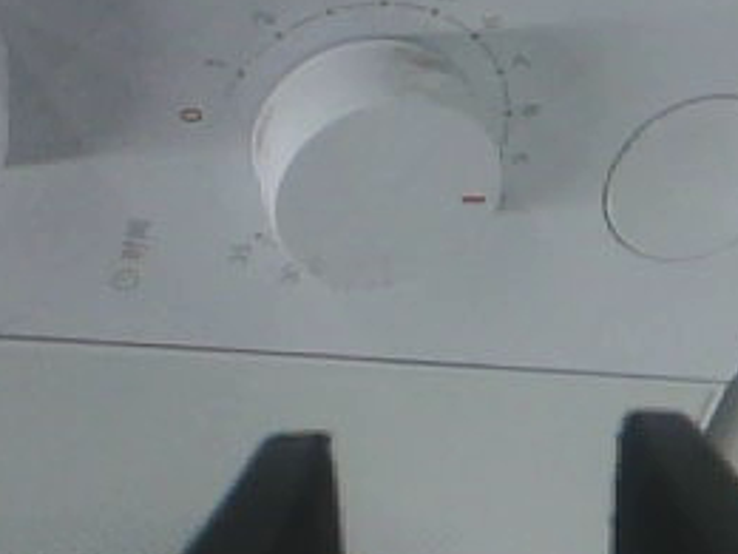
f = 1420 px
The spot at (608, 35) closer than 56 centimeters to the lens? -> Yes
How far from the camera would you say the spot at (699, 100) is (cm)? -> 23.7 centimeters
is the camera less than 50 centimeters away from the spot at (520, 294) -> Yes
